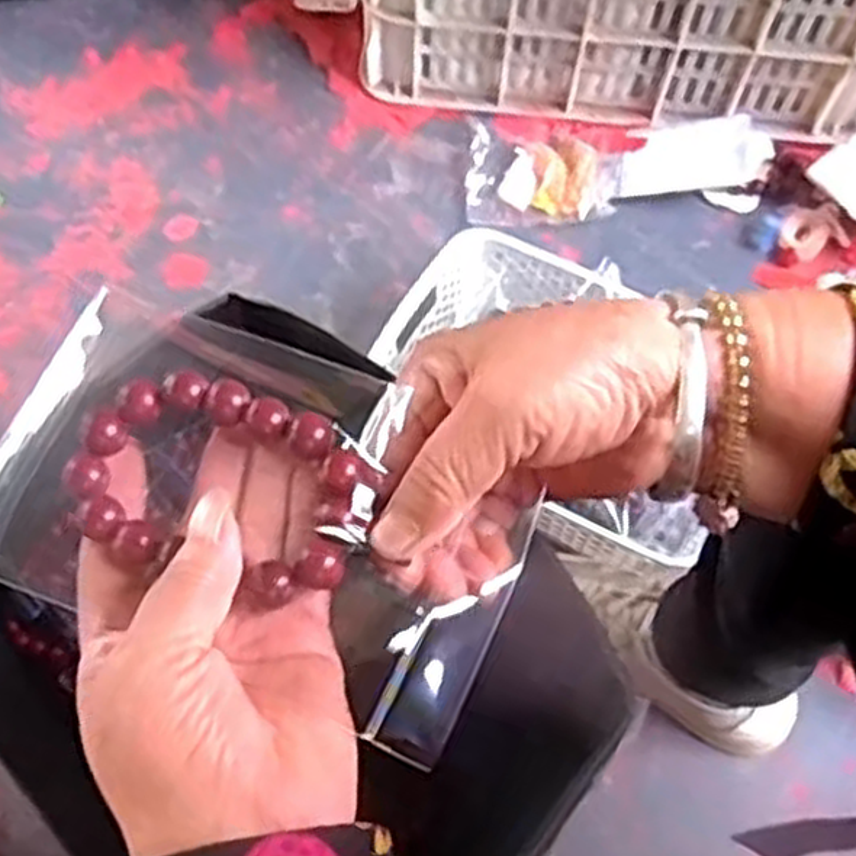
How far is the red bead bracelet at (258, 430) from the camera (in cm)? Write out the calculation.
Endpoints: (68, 467), (365, 543)
True size ≈ 9.6 cm
Apparent size = √((365 − 68)² + (543 − 467)²) = 307 px
Focal length ≈ 1040 px
Depth = focal length × true size / apparent size = 1040 × 9.6 / 307 = 32.5 cm
